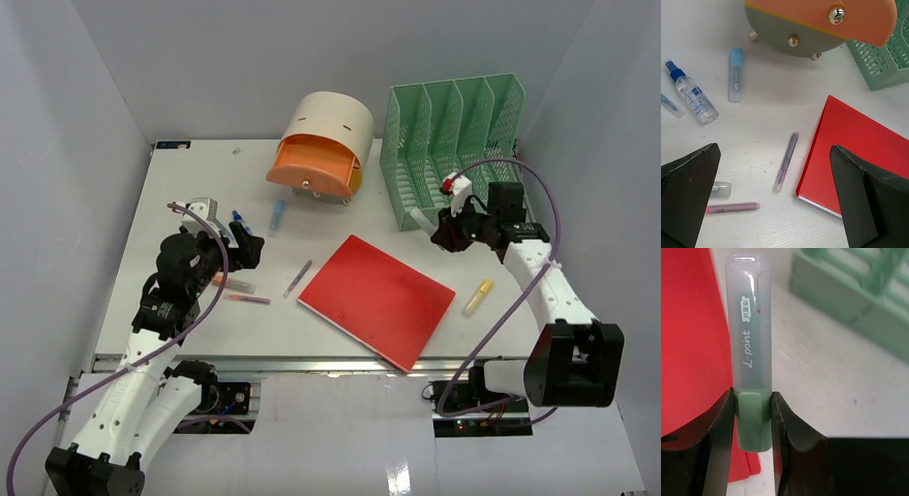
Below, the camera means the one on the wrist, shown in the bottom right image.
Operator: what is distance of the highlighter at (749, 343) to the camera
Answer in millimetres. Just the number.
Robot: 123
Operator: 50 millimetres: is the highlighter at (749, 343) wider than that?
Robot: No
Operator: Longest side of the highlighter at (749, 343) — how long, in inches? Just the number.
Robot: 4
